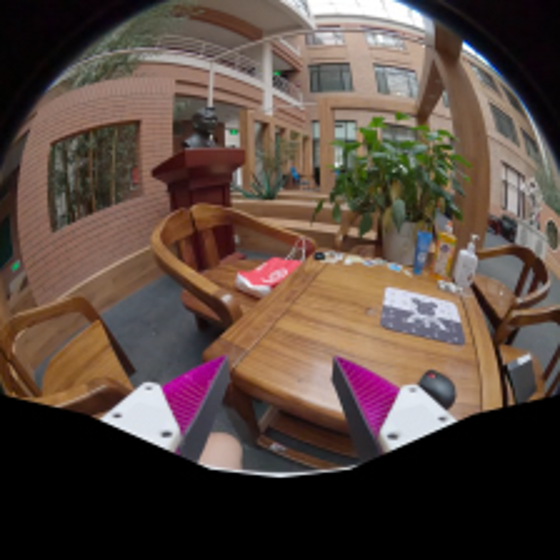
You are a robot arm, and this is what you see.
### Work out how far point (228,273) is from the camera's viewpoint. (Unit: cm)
115.3 centimetres

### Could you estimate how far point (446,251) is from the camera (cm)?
60.5 centimetres

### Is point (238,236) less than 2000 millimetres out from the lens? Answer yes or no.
no

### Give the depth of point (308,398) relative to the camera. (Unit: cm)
32.5 centimetres

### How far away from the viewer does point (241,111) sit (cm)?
443.0 centimetres

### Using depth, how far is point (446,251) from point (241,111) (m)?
6.015 metres

